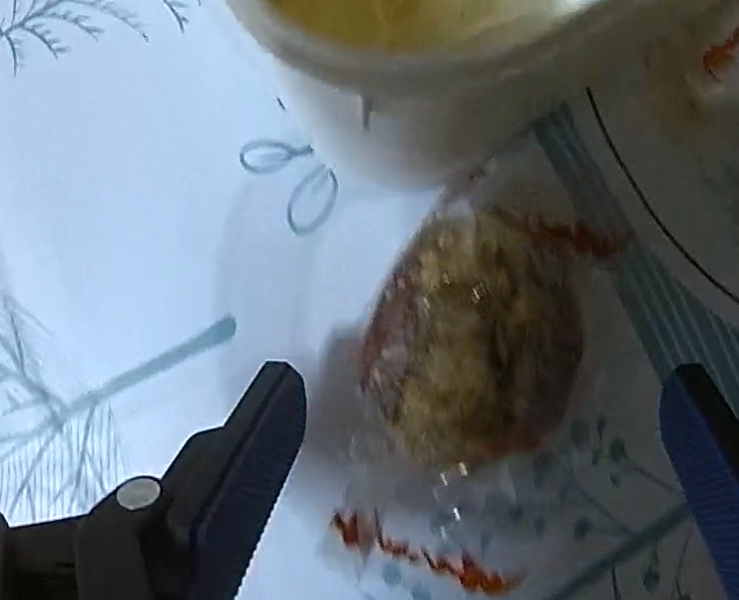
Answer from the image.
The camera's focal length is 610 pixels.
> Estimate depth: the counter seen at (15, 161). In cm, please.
14.7
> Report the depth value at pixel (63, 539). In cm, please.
7.7
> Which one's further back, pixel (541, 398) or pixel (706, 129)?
pixel (706, 129)
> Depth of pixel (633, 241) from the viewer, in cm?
14.6
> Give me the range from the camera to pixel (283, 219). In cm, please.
14.6
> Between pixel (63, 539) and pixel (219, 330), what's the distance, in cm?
7.3
